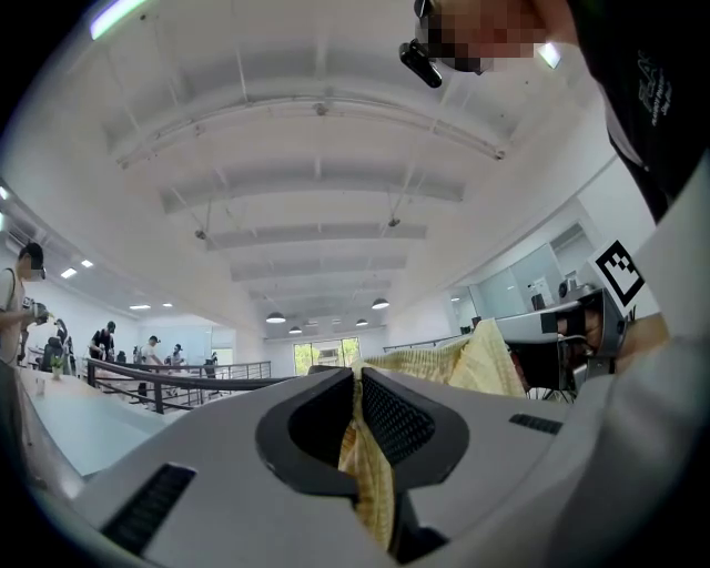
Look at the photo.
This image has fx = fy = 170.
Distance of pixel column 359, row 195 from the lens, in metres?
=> Approximately 3.02 m.
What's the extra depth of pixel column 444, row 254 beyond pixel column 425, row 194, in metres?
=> Approximately 1.17 m.
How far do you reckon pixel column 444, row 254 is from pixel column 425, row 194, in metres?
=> Approximately 1.80 m.
